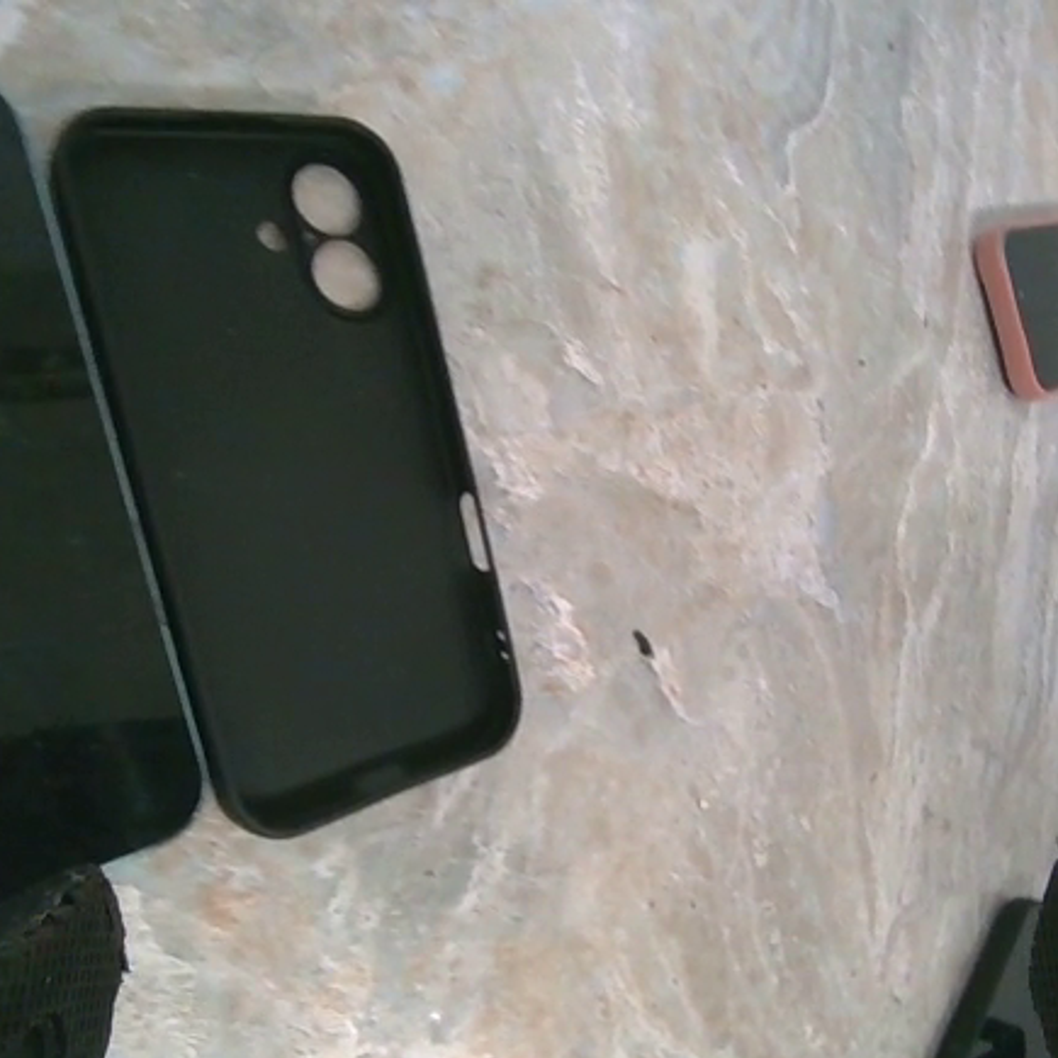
The longest measurement of the black case is around 0.152 meters.
Seen from the camera, the black case lies at a depth of 0.207 meters.
